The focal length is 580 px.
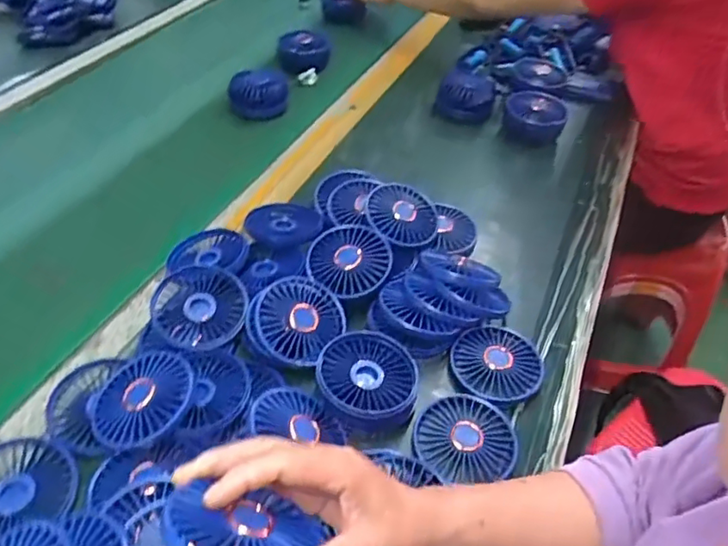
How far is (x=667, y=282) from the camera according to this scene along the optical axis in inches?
43.56

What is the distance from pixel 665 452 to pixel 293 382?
29.9 centimetres

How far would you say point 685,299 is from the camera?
1.12 meters

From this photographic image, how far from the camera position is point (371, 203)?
25.11 inches

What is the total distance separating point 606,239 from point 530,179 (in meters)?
0.20

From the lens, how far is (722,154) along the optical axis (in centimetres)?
84.9

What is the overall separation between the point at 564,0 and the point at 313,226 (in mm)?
498

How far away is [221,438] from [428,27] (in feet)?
2.50

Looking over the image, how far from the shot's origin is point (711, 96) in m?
0.91

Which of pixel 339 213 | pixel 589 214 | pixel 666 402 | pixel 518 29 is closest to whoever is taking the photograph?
pixel 339 213

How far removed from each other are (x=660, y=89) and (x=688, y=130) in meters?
0.10

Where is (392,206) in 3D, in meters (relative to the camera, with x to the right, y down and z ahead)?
(0.033, -0.075, 0.652)

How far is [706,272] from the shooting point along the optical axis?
3.580ft

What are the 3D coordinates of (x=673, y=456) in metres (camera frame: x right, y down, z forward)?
(0.207, 0.122, 0.385)

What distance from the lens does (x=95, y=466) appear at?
1.496 feet

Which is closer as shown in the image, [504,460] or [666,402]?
[504,460]

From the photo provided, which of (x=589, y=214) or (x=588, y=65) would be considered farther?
(x=588, y=65)

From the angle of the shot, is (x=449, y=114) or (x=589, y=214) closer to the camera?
(x=589, y=214)

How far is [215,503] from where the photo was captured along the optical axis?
0.31 meters

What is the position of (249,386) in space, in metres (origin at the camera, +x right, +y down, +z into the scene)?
(-0.100, 0.098, 0.500)

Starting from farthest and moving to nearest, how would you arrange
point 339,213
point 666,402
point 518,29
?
point 518,29
point 666,402
point 339,213

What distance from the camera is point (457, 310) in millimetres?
548

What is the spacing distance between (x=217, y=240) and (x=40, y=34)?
1.967 feet
